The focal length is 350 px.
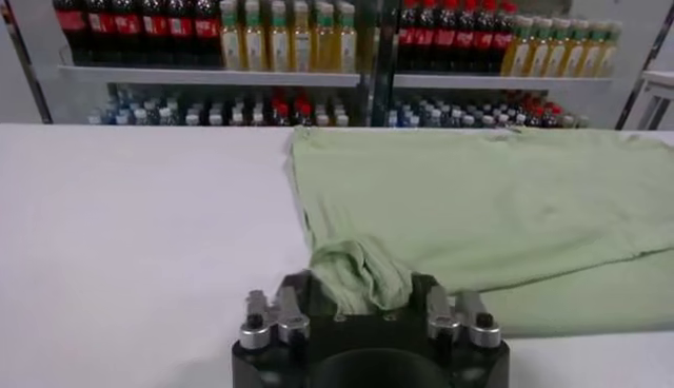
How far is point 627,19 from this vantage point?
123.7 centimetres

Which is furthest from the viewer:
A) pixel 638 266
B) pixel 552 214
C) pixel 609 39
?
pixel 609 39

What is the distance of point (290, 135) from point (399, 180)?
0.533ft

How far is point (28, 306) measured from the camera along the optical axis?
208mm

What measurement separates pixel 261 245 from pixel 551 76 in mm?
1394

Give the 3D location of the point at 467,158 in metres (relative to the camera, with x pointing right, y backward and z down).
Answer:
(0.161, -0.430, -0.051)

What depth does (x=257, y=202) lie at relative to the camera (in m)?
0.319

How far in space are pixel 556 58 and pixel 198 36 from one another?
121.8cm

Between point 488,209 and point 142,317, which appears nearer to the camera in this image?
point 142,317

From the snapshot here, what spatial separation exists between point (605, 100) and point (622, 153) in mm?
1124

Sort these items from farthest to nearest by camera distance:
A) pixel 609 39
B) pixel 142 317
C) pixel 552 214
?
pixel 609 39, pixel 552 214, pixel 142 317

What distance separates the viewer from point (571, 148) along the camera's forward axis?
1.580 ft

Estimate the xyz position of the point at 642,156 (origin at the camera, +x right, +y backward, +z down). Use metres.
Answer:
(0.423, -0.476, -0.059)

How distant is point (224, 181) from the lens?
1.135 feet

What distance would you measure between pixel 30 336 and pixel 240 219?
14.9 cm

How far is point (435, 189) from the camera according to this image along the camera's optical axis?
36.4 cm

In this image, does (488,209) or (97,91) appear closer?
(488,209)

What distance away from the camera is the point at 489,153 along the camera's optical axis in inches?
17.70

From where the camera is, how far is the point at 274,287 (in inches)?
9.22

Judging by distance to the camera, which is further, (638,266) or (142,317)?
(638,266)

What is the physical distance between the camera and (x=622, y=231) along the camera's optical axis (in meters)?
0.316

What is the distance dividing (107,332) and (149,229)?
9.7 centimetres

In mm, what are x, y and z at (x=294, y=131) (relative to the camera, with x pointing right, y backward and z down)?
(-56, -456, -89)
